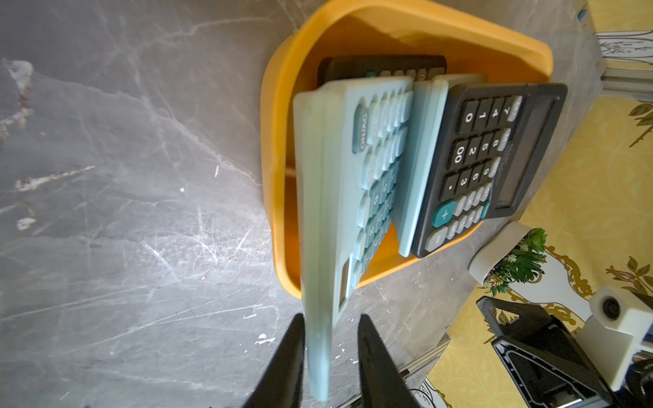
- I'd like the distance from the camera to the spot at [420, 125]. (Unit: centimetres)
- 13.5 centimetres.
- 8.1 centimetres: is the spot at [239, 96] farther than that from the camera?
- Yep.
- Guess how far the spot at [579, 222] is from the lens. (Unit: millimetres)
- 518 millimetres.
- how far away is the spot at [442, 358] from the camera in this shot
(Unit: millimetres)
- 759 millimetres.
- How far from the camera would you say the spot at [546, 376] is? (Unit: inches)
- 9.1 inches.
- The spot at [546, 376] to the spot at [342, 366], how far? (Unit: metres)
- 0.272 metres.
